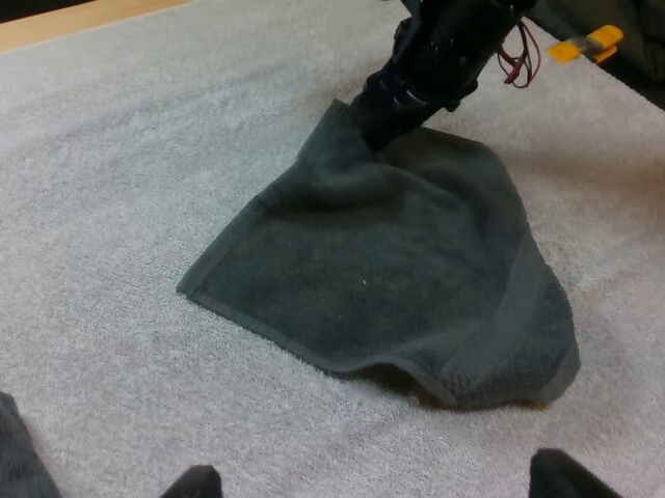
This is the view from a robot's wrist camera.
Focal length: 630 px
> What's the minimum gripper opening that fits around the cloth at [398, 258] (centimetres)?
Close to 23.2 centimetres.
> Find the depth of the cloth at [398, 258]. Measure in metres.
It's roughly 0.450 metres from the lens.
